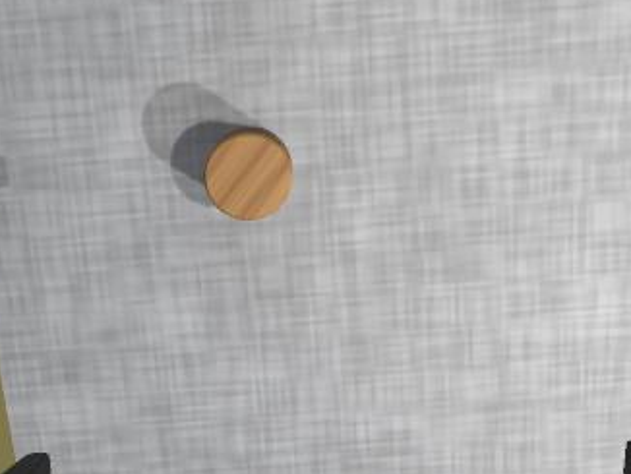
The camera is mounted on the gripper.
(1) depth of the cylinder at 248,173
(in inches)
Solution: approximately 14.1 in
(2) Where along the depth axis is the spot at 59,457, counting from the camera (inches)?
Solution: approximately 16.8 in
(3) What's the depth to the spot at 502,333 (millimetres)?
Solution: approximately 418 mm
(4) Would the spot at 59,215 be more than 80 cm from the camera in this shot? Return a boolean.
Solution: false
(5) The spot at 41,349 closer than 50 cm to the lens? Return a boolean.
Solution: true
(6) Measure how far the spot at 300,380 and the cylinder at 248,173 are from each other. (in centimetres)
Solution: approximately 12.8 cm
